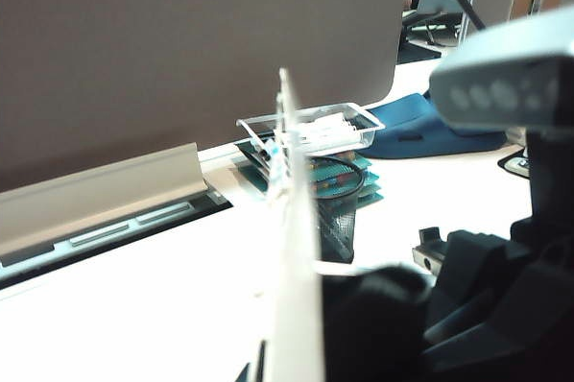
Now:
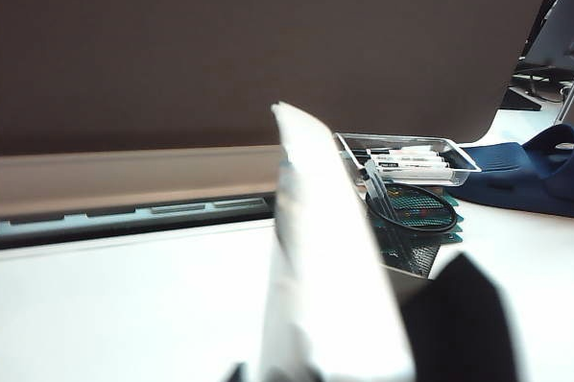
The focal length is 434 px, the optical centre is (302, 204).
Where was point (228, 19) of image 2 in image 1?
[95, 27]
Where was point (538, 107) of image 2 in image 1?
[439, 55]
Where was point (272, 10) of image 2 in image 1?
[139, 8]
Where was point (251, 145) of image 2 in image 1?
[157, 151]
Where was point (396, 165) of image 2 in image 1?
[305, 139]
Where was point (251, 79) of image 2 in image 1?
[138, 83]
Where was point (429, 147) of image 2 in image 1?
[337, 115]
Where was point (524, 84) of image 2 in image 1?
[423, 35]
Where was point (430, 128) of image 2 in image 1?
[335, 95]
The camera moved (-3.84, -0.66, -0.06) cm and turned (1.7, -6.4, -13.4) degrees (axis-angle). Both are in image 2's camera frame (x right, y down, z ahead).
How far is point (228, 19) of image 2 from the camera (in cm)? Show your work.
Match in image 1: (95, 27)
Lens distortion: small
Corrected for the turn = (95, 27) rotated by (-1.7, 6.4, 13.4) degrees = (195, 13)
Disparity in x = 195 - 228 = -33 px
Pixels from centre = 195 - 302 = -107 px
Depth = (focal length * move right - pixels from centre * move ahead) / disparity = (434 * (-3.84) - (-107) * (-0.06)) / (-33) = (-1666.56 - 6.42) / (-33) = -1672.98 / (-33) = 50.7 cm
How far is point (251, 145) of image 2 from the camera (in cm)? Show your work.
Match in image 1: (157, 151)
Lens distortion: small
Corrected for the turn = (157, 151) rotated by (-1.7, 6.4, 13.4) degrees = (223, 140)
Disparity in x = 223 - 251 = -28 px
Pixels from centre = 223 - 302 = -79 px
Depth = (focal length * move right - pixels from centre * move ahead) / disparity = (434 * (-3.84) - (-79) * (-0.06)) / (-28) = (-1666.56 - 4.74) / (-28) = -1671.3 / (-28) = 59.7 cm
